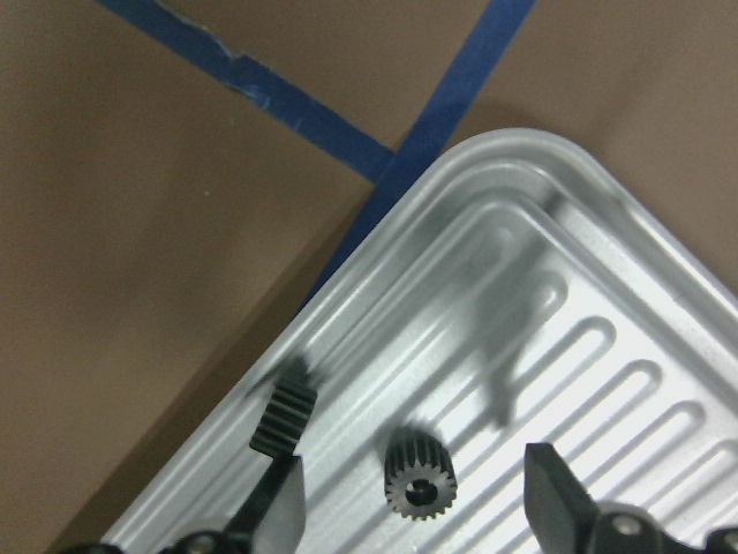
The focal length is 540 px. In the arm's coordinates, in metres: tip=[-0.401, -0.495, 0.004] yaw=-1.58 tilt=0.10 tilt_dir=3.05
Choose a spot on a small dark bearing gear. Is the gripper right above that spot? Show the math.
Small dark bearing gear: pixel (422, 489)
Going straight down, the gripper lands at: (410, 470)
Gap right in the picture ≈ 0.004 m
Gap up in the picture ≈ -0.007 m
Picture right, in the arm's axes = (cos(yaw), sin(yaw)) = (cos(-1.58), sin(-1.58)) = (-0.009, -1.000)
Picture up, in the arm's axes = (-sin(yaw), cos(yaw)) = (1.000, -0.009)
Move = gap right × picture right + gap up × picture up = 0.004 × (-0.009, -1.000) + (-0.007) × (1.000, -0.009) = (-0.007, -0.004) m
Target = tip + move = (-0.401, -0.495) + (-0.007, -0.004) = (-0.408, -0.499) m
Length of the move = √((-0.007)² + (-0.004)²) = 0.008 m
Lined up (within 0.02 m)? 0.008 < 0.02, so yes
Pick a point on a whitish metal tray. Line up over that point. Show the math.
Whitish metal tray: pixel (601, 231)
Going straight down, the gripper lands at: (410, 470)
Gap right in the picture ≈ 0.053 m
Gap up in the picture ≈ 0.070 m
Picture right, in the arm's axes = (cos(yaw), sin(yaw)) = (cos(-1.58), sin(-1.58)) = (-0.009, -1.000)
Picture up, in the arm's axes = (-sin(yaw), cos(yaw)) = (1.000, -0.009)
Move = gap right × picture right + gap up × picture up = 0.053 × (-0.009, -1.000) + 0.070 × (1.000, -0.009) = (0.070, -0.054) m
Target = tip + move = (-0.401, -0.495) + (0.070, -0.054) = (-0.331, -0.549) m
Length of the move = √(0.070² + (-0.054)²) = 0.088 m
Lined up already (within 0.02 m)? 0.088 ≥ 0.02, so no
